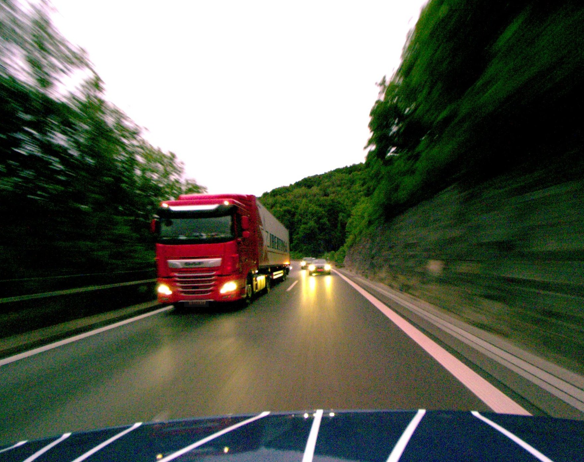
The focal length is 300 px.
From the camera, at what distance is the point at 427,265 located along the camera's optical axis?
9.46m

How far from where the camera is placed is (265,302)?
456 inches

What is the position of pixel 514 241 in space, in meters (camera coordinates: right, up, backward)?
(4.26, -0.19, -5.41)

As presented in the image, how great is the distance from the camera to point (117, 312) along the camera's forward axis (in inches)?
372

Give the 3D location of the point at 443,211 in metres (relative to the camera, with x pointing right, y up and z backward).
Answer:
(5.16, 0.67, -9.90)

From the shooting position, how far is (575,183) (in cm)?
442

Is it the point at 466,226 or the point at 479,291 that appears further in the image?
the point at 466,226

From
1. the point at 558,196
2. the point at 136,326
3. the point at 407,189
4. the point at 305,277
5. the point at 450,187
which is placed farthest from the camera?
the point at 305,277

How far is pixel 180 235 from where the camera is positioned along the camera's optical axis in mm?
10684

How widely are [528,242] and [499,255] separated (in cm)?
81

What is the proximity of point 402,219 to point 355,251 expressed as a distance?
17044 mm

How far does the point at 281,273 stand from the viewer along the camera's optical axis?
18996mm

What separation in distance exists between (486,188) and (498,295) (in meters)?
3.30

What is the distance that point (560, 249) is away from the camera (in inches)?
166

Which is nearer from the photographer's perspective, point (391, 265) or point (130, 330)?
point (130, 330)

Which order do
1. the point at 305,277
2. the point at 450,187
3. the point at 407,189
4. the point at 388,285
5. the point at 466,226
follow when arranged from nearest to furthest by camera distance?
1. the point at 466,226
2. the point at 450,187
3. the point at 388,285
4. the point at 407,189
5. the point at 305,277

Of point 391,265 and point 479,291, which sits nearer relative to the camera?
point 479,291

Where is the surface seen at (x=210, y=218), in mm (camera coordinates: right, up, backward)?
(-2329, 330, -9156)

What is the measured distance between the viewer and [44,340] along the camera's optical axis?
662 centimetres

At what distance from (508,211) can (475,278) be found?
5.06 ft

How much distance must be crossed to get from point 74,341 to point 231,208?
4.92m

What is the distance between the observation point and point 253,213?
11950 mm

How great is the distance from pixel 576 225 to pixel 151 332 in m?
8.68
